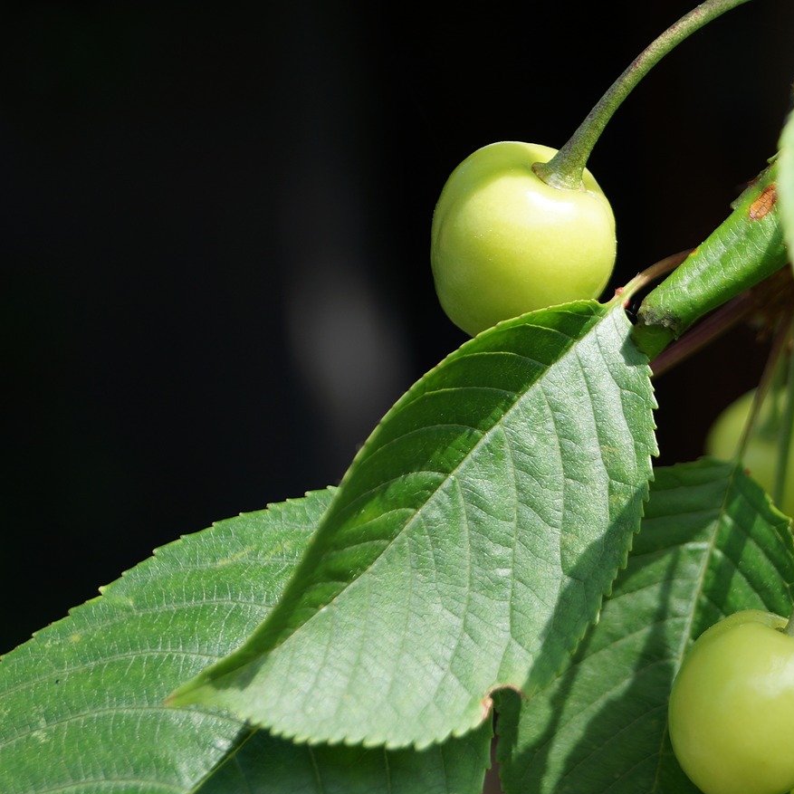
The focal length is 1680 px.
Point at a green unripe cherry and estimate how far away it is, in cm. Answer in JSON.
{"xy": [756, 709], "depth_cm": 15.4}
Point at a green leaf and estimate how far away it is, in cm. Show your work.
Position in the image: (458, 541)
Opposite edges: (291, 736), (632, 343)
Apparent size = sqrt((632 - 291)**2 + (736 - 343)**2) = 520 px
Actual size ~ 4.9 cm
Depth = focal length * actual size / apparent size = 1680 * 4.9 / 520 = 15.8 cm
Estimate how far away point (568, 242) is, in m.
0.164
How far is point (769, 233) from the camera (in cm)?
15.9
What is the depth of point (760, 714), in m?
0.154
